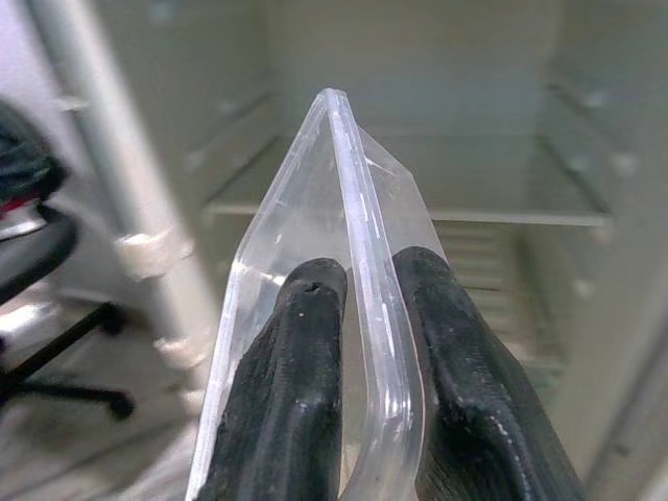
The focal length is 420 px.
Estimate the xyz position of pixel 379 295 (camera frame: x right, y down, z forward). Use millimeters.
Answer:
(8, 9, 78)

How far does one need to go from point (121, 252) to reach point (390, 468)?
13.34 inches

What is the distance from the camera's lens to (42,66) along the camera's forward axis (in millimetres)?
273

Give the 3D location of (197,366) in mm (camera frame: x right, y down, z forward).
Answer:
(-139, 125, 433)

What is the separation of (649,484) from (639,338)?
0.11 metres

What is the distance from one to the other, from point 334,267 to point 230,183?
0.40 meters

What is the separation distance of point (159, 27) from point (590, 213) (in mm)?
394

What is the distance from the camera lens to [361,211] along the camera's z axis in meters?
0.10

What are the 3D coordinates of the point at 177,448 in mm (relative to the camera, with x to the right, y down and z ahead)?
(-323, 424, 875)

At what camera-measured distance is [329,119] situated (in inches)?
5.24

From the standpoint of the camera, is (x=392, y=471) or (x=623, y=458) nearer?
(x=392, y=471)

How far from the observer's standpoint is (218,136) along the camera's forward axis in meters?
0.43

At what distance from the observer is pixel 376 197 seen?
0.10 m

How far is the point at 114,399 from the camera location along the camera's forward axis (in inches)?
35.98

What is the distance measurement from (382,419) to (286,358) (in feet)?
0.06

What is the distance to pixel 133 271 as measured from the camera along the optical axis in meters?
0.36

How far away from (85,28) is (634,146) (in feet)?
1.35

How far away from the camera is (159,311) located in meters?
0.39

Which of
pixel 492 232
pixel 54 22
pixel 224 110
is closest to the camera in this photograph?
pixel 54 22

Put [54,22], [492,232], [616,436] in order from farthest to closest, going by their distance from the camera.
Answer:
[492,232], [616,436], [54,22]

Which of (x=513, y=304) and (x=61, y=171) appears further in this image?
(x=61, y=171)

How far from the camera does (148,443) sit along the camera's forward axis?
0.89m

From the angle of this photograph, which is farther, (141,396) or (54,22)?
(141,396)
